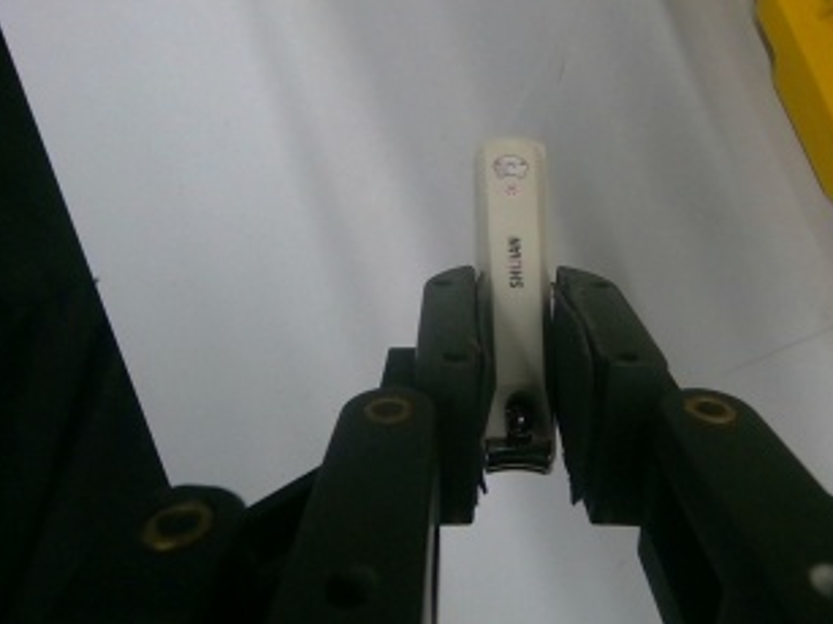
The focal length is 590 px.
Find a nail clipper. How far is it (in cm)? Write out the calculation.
Pixel: (514, 305)
Endpoints: (508, 139), (521, 469)
Span in pixels = sqrt((521 - 508)^2 + (469 - 139)^2) = 330 px
Physical span ≈ 5.6 cm
Distance from the camera = focal length * physical span / span in pixels = 590 * 5.6 / 330 = 10.0 cm
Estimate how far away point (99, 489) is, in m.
0.290
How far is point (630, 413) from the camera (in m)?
0.076
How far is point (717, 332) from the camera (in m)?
0.223
